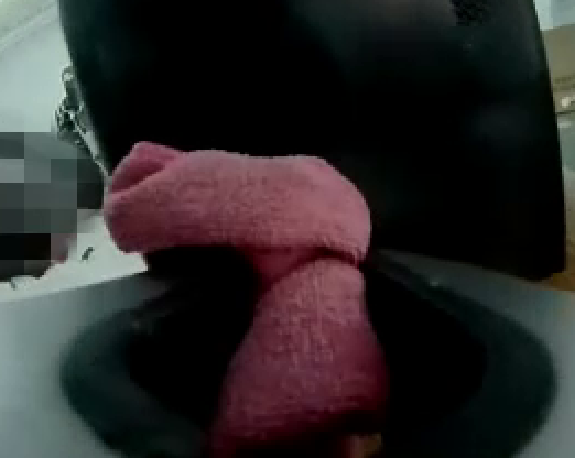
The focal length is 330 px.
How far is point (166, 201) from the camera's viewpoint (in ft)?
0.322

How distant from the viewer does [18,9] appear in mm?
2771

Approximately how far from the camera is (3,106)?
3770mm

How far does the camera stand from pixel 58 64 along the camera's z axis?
3.392 m

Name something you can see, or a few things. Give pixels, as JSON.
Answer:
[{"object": "pink cloth", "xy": [311, 346]}]
